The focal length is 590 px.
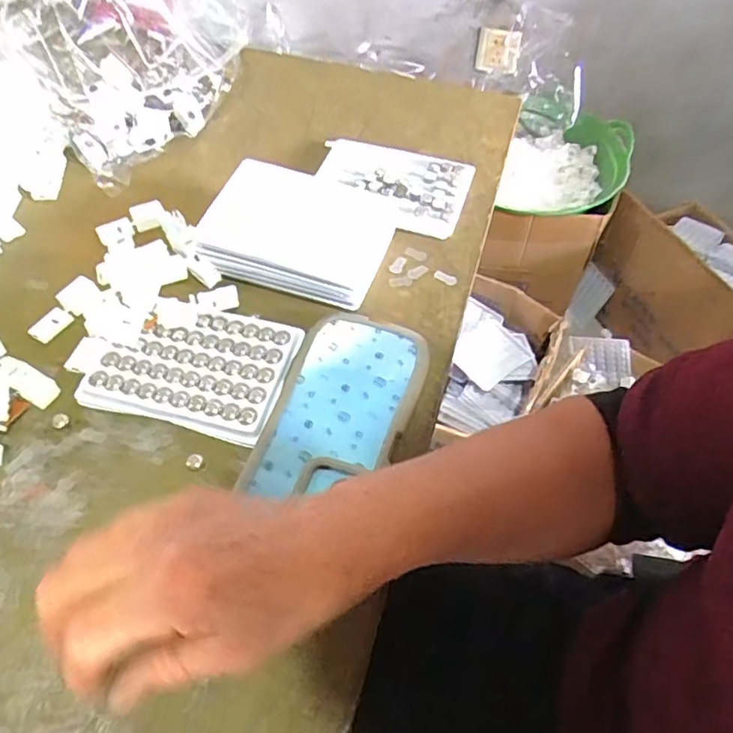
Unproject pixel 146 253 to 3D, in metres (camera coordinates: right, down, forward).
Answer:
(-0.169, -0.087, 0.451)

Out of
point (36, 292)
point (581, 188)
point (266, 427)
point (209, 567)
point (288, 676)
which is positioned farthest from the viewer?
point (581, 188)

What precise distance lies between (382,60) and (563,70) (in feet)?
1.573

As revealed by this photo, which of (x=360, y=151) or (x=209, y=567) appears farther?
(x=360, y=151)

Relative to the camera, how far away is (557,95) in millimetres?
1170

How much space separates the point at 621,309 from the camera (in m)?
1.201

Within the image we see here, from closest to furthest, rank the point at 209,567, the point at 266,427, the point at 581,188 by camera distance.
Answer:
the point at 209,567, the point at 266,427, the point at 581,188

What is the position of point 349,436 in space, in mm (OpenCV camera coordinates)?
(-10, 43, 362)

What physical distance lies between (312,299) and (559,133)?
974 millimetres

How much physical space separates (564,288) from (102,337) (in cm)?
103.2

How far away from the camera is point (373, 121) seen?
1.933 feet

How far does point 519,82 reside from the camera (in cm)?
123.3

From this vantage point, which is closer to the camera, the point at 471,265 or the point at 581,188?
the point at 471,265

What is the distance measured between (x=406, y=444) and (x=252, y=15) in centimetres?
137.7

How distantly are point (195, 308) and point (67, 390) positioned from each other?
0.326 feet

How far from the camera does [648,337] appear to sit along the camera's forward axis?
46.85 inches

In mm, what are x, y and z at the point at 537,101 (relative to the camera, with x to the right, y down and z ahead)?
(345, -537, 1186)

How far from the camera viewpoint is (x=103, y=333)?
408 mm

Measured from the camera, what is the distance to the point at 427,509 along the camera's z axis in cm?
27.1

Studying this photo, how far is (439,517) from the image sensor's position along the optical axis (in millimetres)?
271

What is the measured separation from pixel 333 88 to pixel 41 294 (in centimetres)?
36.0

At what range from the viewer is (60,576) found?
0.241m

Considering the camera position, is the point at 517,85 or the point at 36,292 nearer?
the point at 36,292
